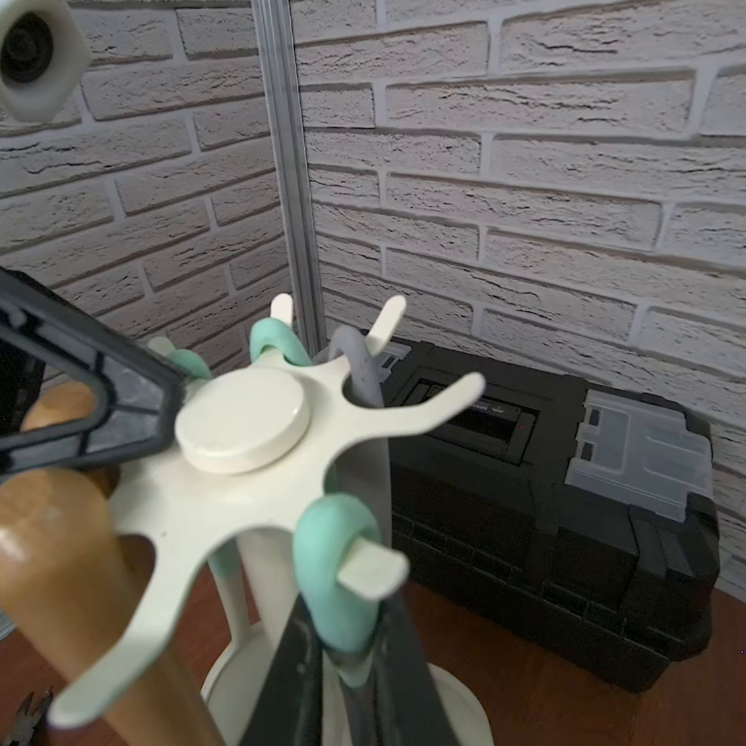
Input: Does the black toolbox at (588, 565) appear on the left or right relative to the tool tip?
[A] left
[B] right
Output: B
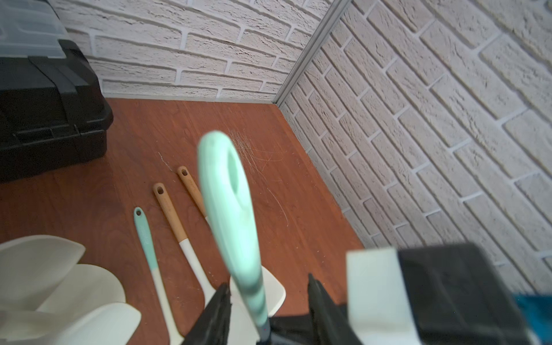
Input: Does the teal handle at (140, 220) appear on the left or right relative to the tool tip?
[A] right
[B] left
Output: B
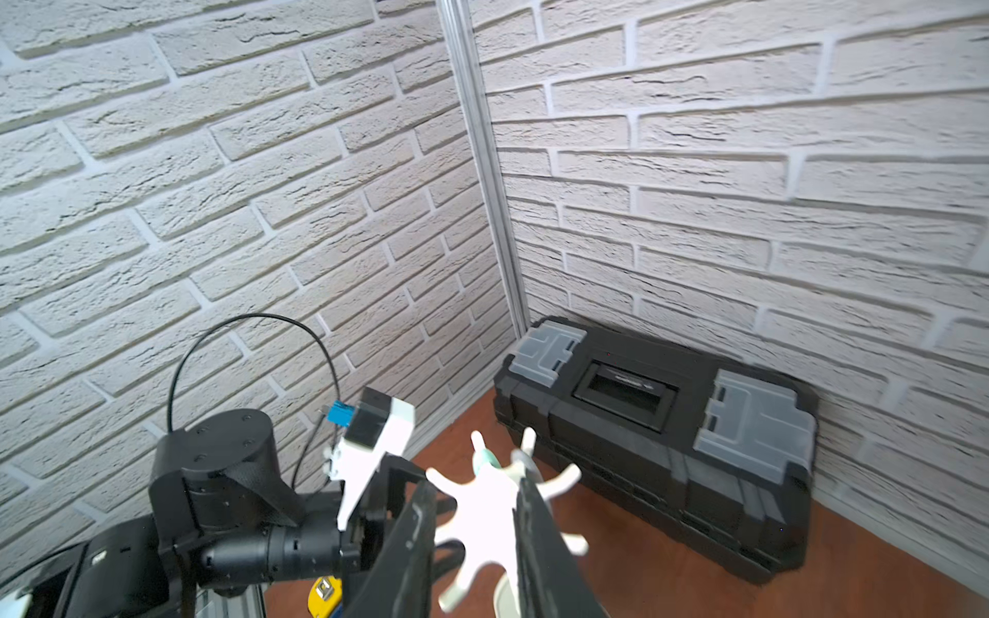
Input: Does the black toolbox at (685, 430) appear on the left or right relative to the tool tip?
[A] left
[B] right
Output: B
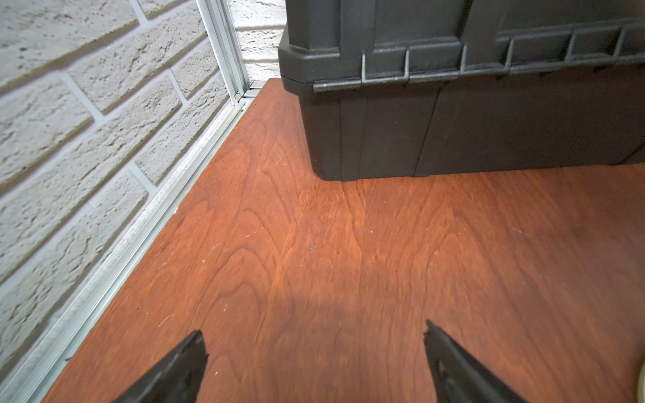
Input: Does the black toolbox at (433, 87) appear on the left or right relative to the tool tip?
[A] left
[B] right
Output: B
